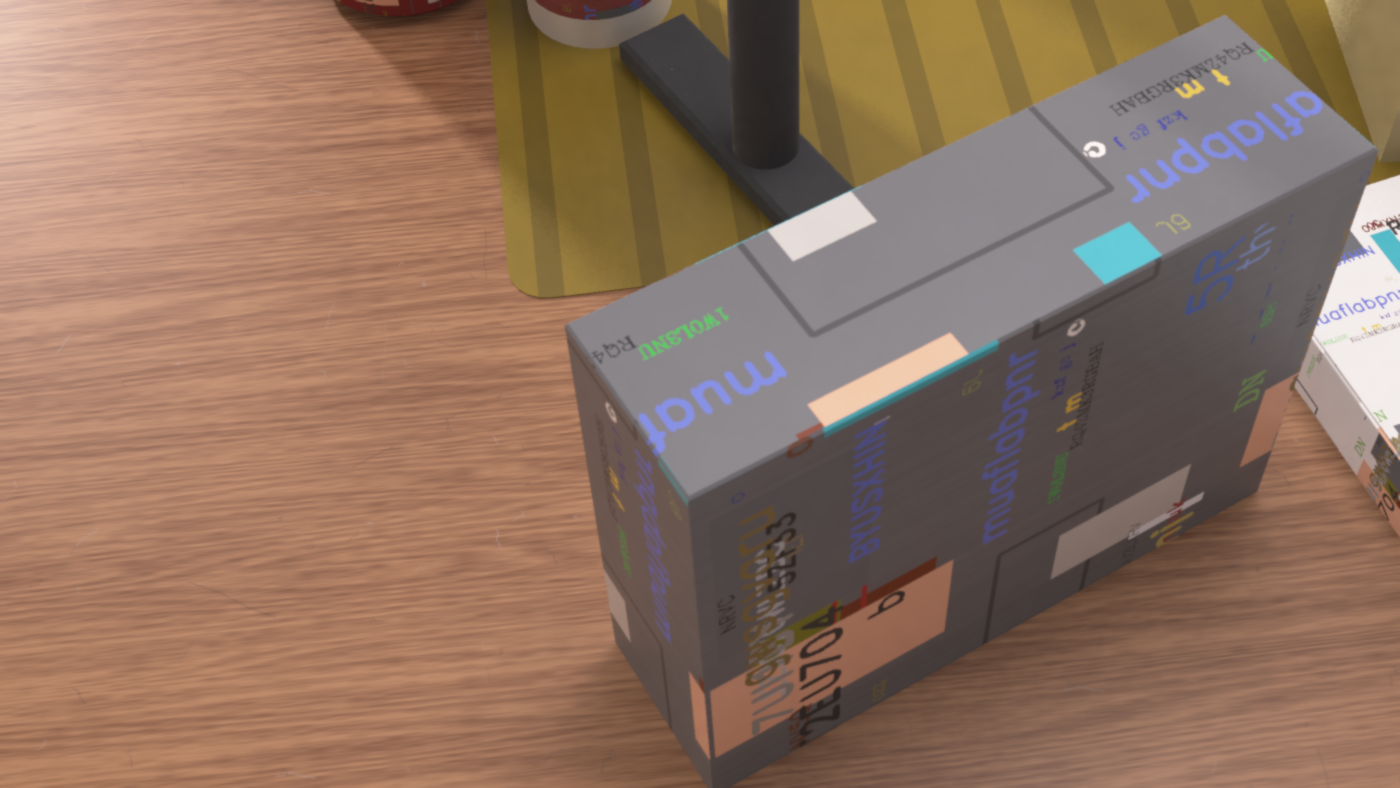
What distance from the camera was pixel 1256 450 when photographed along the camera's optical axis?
0.58m

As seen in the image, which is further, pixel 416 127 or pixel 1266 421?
pixel 416 127

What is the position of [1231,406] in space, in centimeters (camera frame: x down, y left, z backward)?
(0.4, -15.5, -54.6)

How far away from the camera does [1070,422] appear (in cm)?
49.8

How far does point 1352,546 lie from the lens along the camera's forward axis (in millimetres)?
593

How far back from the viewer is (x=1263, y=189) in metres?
0.47

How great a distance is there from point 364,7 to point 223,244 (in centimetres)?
12.4

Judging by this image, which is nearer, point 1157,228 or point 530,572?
point 1157,228

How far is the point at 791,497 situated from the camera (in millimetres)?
448

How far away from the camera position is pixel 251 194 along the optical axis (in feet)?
2.31

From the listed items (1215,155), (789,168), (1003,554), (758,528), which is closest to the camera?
(758,528)

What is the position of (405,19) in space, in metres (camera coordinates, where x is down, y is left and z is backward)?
(-0.152, 0.119, -0.759)

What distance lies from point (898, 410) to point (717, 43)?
0.33 m

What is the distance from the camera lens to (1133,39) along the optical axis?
0.73 metres

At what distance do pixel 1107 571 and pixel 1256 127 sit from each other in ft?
0.53

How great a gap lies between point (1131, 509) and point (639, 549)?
6.36 inches

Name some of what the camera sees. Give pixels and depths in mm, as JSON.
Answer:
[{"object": "box", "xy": [957, 390], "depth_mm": 453}]

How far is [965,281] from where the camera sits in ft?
1.50
